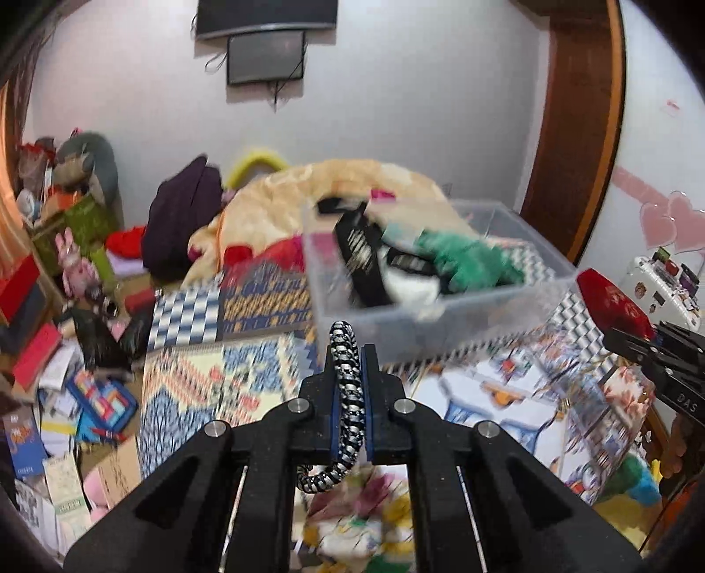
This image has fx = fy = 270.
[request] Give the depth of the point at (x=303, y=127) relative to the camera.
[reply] 1308 mm
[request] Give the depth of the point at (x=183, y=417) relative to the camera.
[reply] 167 mm
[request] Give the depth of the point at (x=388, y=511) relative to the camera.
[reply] 117 mm
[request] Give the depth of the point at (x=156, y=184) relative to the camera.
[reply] 1191 mm
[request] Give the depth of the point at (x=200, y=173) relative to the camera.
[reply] 746 mm
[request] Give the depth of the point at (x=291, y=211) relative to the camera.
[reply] 713 mm
